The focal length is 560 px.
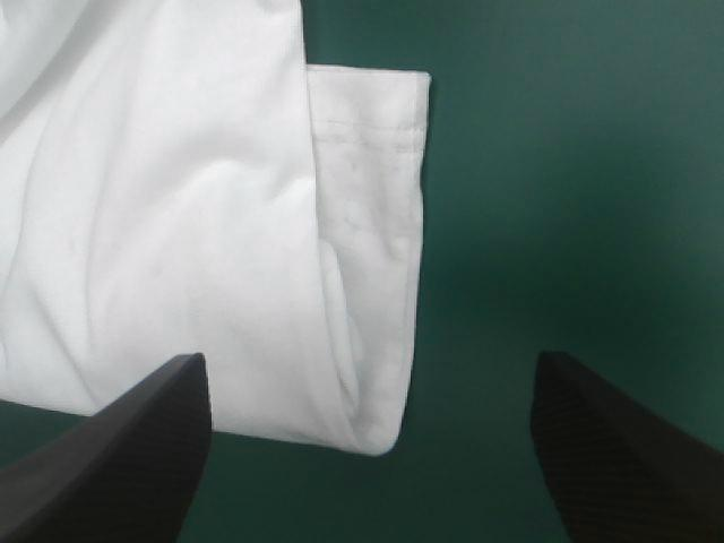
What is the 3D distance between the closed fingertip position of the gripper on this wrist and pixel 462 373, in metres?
0.054

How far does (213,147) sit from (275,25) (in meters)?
0.045

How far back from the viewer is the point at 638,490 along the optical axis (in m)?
0.080

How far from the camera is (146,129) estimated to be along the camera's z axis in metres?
0.199

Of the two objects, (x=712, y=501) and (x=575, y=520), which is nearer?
(x=712, y=501)

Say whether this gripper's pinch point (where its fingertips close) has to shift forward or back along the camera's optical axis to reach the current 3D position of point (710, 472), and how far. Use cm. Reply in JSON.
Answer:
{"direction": "back", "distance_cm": 4.8}

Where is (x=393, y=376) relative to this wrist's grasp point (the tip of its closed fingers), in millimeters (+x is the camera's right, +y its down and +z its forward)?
(9, 10, 56)

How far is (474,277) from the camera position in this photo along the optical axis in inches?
6.47

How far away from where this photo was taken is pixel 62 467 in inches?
3.00

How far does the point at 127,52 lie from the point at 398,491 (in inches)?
7.04

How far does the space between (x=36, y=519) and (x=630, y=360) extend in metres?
0.138

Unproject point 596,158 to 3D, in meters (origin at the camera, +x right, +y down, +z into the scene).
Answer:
(0.062, -0.023, 0.147)

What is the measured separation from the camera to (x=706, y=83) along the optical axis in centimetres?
13.5

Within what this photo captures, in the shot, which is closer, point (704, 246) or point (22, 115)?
point (704, 246)

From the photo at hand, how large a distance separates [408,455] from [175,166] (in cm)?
12.6

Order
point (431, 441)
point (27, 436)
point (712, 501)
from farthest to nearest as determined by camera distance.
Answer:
point (27, 436) > point (431, 441) > point (712, 501)

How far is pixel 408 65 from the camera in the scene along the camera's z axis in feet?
0.537

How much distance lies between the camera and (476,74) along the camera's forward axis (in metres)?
0.156

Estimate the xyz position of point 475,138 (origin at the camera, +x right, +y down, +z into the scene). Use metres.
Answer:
(0.033, -0.030, 0.159)

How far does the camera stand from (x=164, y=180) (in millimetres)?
202

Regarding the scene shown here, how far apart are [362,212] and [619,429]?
0.105m

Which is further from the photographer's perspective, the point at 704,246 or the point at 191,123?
the point at 191,123

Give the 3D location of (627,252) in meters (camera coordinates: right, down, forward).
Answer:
(0.069, 0.002, 0.147)

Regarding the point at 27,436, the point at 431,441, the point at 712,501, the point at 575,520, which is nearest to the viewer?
the point at 712,501

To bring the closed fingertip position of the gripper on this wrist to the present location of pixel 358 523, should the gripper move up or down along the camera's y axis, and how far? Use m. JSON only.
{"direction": "down", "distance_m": 0.062}

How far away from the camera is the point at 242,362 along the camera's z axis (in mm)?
204
